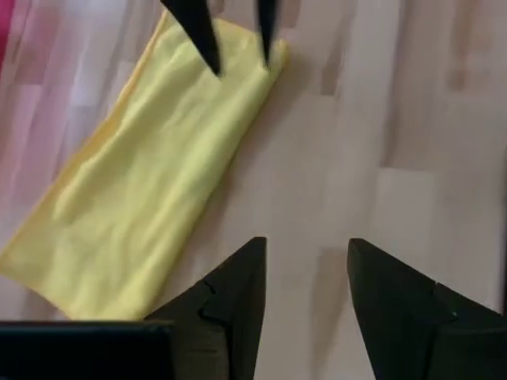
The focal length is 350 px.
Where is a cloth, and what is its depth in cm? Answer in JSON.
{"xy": [93, 250], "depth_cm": 31.5}
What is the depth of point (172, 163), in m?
0.31
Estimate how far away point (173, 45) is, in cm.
32.8
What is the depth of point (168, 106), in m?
0.32
